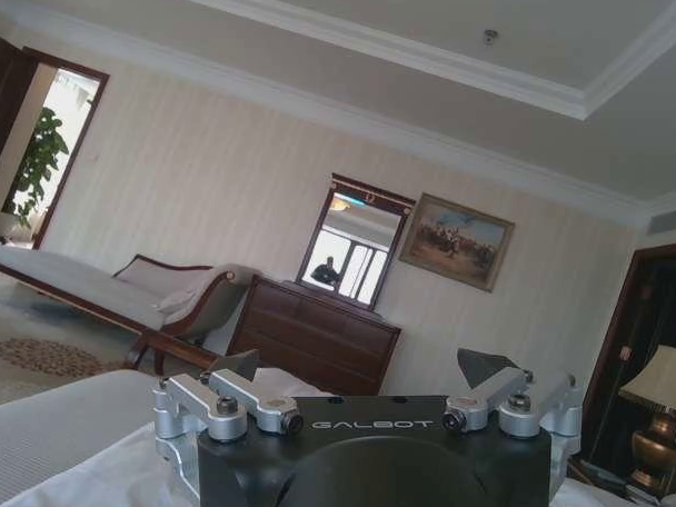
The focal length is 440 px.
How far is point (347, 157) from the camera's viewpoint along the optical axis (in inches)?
148.61

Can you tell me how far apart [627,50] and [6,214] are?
5.445 m

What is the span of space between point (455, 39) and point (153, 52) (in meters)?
2.744

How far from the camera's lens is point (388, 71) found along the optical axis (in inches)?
115.35

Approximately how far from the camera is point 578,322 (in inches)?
137.64

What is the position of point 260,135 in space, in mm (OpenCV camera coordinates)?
(-677, -1038, 3854)

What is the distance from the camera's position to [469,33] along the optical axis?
8.140 feet

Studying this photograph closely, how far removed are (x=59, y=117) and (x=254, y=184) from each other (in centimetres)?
224.8

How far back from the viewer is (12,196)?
4507mm

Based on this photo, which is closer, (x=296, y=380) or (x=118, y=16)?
(x=296, y=380)

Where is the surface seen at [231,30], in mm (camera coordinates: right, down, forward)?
(-754, -1583, 3111)

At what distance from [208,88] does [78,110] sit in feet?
4.777

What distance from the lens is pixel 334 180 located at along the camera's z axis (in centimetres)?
368.6

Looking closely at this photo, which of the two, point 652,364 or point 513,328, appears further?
point 513,328

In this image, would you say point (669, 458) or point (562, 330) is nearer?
point (669, 458)

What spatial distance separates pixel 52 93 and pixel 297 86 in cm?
262.3

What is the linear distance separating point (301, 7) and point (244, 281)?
1855 millimetres

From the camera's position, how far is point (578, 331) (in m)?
3.489

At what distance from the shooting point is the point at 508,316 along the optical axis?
11.628 feet

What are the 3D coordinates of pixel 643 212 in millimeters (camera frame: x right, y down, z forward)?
(2450, -326, 3514)

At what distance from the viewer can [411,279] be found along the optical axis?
3.633 meters

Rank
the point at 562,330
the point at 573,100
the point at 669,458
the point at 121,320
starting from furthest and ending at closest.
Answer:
1. the point at 562,330
2. the point at 121,320
3. the point at 573,100
4. the point at 669,458

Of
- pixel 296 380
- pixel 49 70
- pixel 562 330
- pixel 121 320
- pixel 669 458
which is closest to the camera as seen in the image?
pixel 296 380
